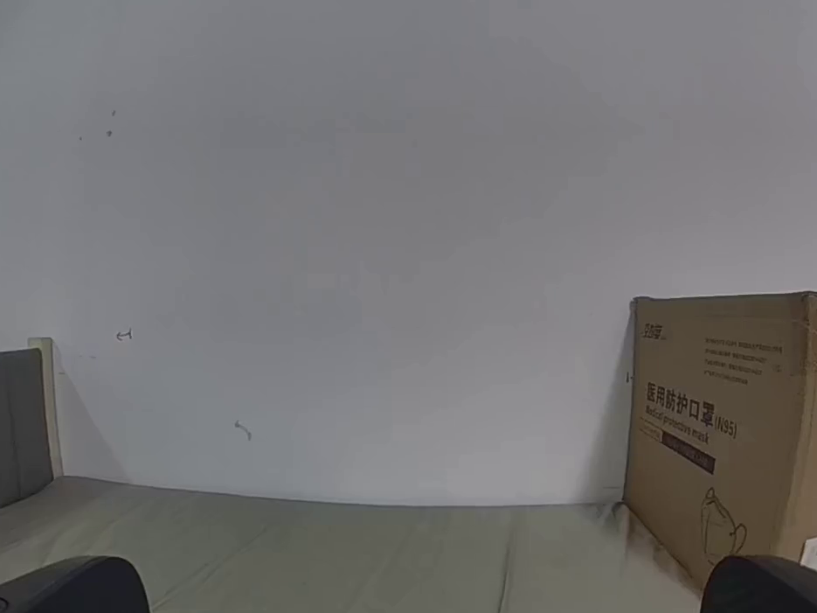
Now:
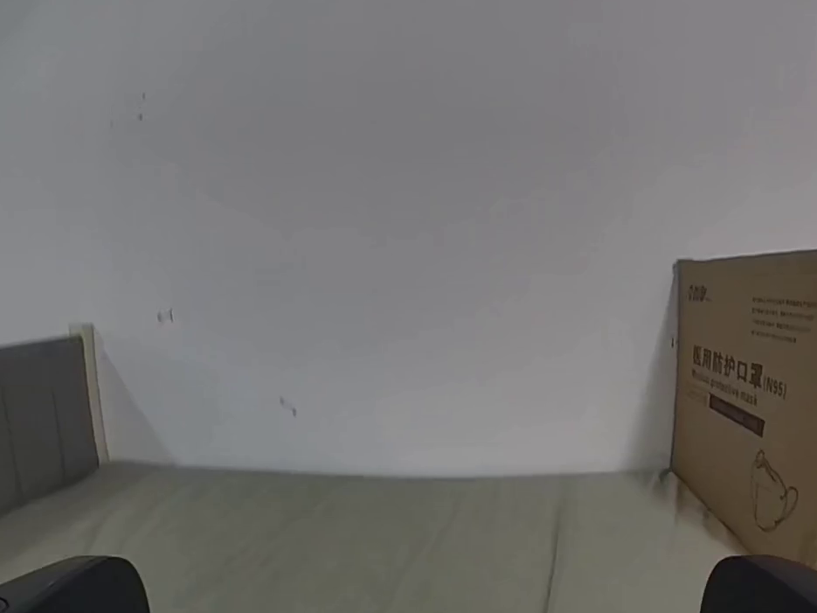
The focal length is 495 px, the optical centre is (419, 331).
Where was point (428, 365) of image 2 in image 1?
[384, 394]
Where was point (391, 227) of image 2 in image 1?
[352, 255]
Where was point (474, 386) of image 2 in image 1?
[429, 415]
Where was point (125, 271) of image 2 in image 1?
[87, 285]
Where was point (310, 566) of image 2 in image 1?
[261, 591]
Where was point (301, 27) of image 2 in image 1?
[274, 50]
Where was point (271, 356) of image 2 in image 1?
[228, 378]
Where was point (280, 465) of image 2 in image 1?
[234, 488]
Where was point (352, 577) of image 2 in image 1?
[302, 604]
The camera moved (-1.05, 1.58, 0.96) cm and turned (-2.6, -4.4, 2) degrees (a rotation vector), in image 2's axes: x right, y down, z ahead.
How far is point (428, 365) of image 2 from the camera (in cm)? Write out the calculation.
Match in image 1: (384, 394)
Lens distortion: small
Corrected for the turn = (384, 394) rotated by (2.6, 4.4, -2) degrees = (424, 372)
Parallax in y = 372 − 365 = 7 px, too small to triangulate
Depth by eye ≈ 113.6 cm
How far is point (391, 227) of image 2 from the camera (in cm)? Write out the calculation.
Match in image 1: (352, 255)
Lens distortion: small
Corrected for the turn = (352, 255) rotated by (2.6, 4.4, -2) degrees = (387, 234)
Parallax in y = 234 − 227 = 7 px, too small to triangulate
Depth by eye ≈ 111.5 cm
